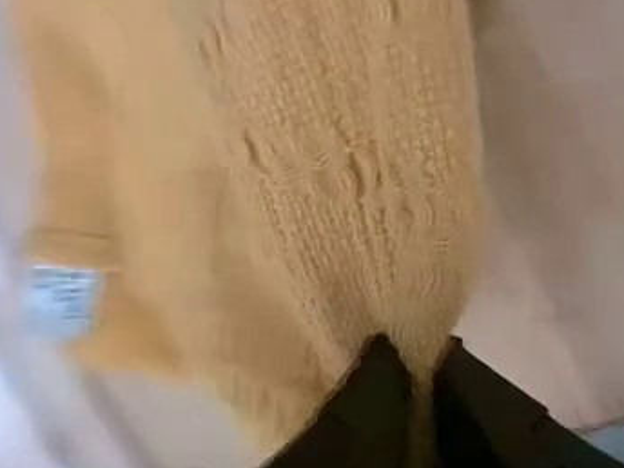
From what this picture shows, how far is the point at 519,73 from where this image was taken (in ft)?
0.658

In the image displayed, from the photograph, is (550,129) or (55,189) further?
(55,189)

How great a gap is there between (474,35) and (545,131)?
41 millimetres

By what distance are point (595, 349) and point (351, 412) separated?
0.557 feet

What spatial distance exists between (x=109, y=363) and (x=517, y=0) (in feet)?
0.749

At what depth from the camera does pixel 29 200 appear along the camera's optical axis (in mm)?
287

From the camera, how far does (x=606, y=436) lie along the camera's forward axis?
0.207m

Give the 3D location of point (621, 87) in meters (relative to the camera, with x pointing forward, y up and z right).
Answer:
(0.190, 0.048, 0.102)

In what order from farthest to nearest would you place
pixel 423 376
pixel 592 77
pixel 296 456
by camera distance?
pixel 592 77 → pixel 423 376 → pixel 296 456

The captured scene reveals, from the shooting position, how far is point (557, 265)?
20.8cm

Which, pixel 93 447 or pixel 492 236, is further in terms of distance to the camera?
pixel 93 447

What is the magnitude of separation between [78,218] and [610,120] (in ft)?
0.710

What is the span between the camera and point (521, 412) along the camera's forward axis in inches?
2.77

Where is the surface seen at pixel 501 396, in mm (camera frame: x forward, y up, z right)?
(75, -22, 25)

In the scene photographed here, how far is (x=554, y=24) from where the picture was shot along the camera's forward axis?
194 mm

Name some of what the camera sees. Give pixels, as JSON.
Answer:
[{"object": "small pale tag", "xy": [60, 294]}, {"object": "yellow towel", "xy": [331, 173]}]

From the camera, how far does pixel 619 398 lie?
208 mm

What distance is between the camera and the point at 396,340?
0.340 feet
